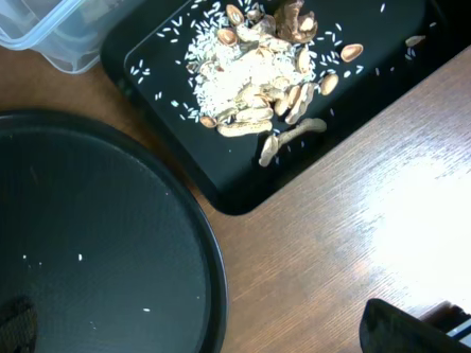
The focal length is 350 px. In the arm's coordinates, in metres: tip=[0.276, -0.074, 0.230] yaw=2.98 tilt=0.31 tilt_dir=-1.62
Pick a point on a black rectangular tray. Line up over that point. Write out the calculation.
Black rectangular tray: pixel (219, 158)
Going straight down, the gripper lands at: (206, 200)
Gap right in the picture ≈ 0.011 m
Gap up in the picture ≈ 0.035 m
Picture right, in the arm's axes = (cos(yaw), sin(yaw)) = (cos(2.98), sin(2.98)) = (-0.987, 0.161)
Picture up, in the arm's axes = (-sin(yaw), cos(yaw)) = (-0.161, -0.987)
Move = gap right × picture right + gap up × picture up = 0.011 × (-0.987, 0.161) + 0.035 × (-0.161, -0.987) = (-0.016, -0.033) m
Goal = tip + move = (0.276, -0.074) + (-0.016, -0.033) = (0.260, -0.107) m
Length of the move = √((-0.016)² + (-0.033)²) = 0.037 m
Already lined up (within 0.02 m)? 0.037 ≥ 0.02, so no
